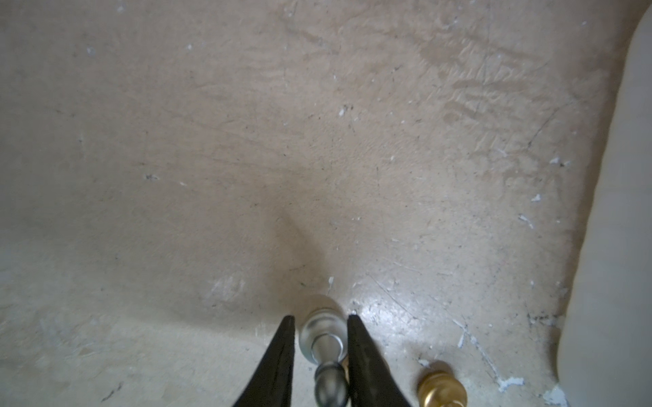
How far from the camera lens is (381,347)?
0.121 metres

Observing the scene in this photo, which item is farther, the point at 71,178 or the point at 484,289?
the point at 484,289

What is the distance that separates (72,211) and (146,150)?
0.042 meters

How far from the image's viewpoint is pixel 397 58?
4.21 inches

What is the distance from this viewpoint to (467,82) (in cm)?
11.1

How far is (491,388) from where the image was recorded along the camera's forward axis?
12.9cm

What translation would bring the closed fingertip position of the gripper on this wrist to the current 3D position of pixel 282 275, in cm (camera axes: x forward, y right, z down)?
(1.7, -2.0, -1.5)

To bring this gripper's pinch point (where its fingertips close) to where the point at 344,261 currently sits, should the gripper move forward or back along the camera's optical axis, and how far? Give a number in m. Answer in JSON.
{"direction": "forward", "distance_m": 0.019}

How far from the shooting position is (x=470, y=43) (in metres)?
0.109

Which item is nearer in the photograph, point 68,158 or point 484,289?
point 68,158

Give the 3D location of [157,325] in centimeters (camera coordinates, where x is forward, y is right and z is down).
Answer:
(10.9, -8.0, 5.7)

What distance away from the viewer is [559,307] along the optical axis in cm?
12.7

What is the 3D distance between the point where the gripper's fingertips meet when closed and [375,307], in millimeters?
35

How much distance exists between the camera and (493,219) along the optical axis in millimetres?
119

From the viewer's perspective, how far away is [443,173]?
0.374 feet

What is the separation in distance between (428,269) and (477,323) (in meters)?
0.042

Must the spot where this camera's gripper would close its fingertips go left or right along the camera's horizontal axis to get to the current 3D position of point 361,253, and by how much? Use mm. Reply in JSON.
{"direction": "right", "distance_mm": 19}

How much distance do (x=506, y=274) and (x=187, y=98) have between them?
17.8 centimetres

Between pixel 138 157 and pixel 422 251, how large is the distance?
5.53 inches

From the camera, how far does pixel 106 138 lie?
0.100 metres

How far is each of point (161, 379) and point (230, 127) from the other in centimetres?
12.0

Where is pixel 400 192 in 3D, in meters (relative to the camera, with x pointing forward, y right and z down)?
(0.113, 0.038, -0.003)

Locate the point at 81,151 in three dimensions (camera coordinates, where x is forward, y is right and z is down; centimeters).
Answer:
(9.9, -10.5, -2.0)
